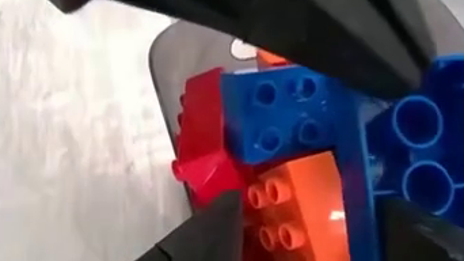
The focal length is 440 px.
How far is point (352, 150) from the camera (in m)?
0.114
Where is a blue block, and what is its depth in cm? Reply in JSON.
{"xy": [277, 98], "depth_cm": 15.3}
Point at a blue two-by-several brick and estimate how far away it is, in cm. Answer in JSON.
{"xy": [413, 154], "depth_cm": 11.1}
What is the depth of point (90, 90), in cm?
26.7
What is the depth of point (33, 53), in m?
0.280
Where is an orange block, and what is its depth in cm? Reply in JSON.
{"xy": [295, 193], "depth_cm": 14.8}
